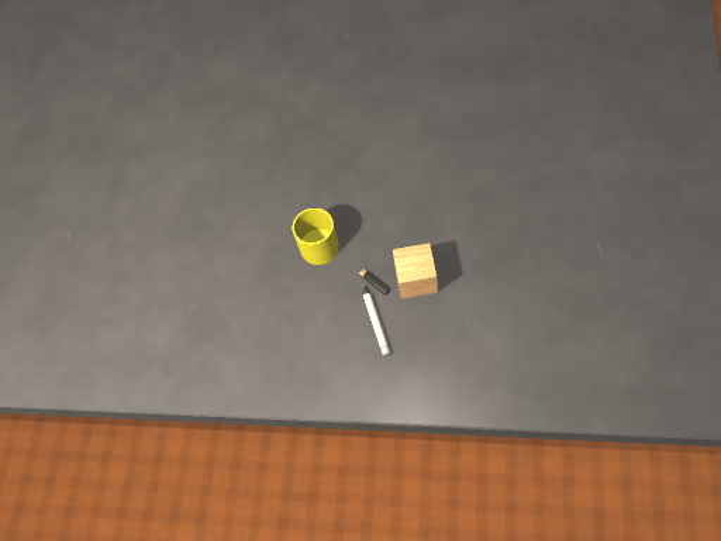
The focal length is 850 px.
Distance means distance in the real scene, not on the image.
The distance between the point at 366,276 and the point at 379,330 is 0.073m.
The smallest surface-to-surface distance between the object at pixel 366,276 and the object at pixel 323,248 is 0.039m.
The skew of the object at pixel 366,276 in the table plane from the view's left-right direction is 44°.
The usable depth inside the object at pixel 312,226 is 0.047m.
